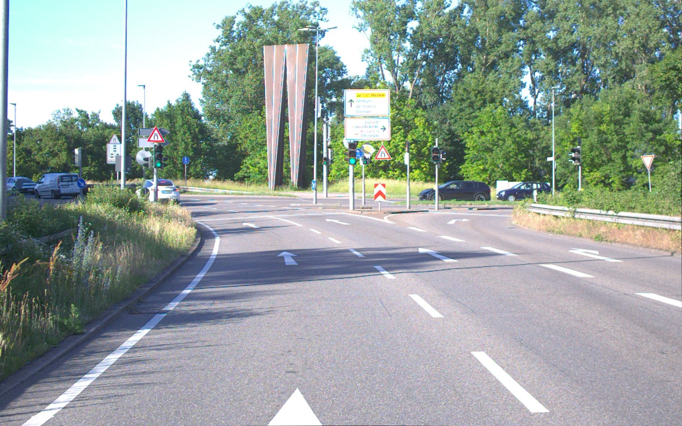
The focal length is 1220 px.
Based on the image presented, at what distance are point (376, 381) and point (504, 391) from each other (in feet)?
3.47

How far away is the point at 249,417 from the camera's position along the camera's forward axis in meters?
7.94

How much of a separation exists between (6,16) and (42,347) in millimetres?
6894

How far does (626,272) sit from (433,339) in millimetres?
9802

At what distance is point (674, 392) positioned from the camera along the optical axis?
8.98m

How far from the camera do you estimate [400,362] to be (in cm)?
1037

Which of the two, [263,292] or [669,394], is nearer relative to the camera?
[669,394]

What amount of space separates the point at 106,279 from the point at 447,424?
840 centimetres

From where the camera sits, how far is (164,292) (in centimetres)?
1764

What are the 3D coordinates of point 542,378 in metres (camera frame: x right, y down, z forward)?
(1.61, 1.33, 9.62)

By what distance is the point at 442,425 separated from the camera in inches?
303

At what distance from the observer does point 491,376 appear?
31.5ft

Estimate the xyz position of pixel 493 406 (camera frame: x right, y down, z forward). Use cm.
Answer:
(107, 135, 839)

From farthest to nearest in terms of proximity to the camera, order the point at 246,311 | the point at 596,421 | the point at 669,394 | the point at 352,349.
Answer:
the point at 246,311 → the point at 352,349 → the point at 669,394 → the point at 596,421

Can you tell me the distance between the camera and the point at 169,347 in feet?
37.7

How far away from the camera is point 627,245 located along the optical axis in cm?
2928

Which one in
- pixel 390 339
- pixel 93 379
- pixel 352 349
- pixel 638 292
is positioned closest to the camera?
pixel 93 379

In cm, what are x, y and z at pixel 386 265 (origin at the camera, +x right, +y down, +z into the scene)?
(88, 104, 2238)

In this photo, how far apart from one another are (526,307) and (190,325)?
4.28 meters

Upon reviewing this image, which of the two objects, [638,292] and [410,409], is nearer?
[410,409]

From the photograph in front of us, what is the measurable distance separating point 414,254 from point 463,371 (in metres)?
16.0

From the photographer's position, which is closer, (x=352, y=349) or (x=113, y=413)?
(x=113, y=413)

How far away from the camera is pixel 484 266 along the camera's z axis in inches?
868
